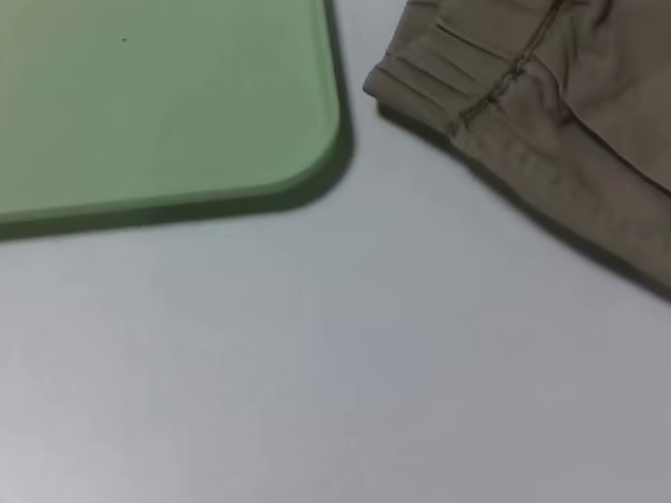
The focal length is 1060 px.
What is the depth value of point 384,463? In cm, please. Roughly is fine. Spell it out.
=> thirty-six centimetres
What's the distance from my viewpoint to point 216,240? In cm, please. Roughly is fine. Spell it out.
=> forty centimetres
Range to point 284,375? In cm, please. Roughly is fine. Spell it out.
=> thirty-seven centimetres
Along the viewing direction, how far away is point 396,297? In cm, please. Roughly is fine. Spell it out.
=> thirty-nine centimetres
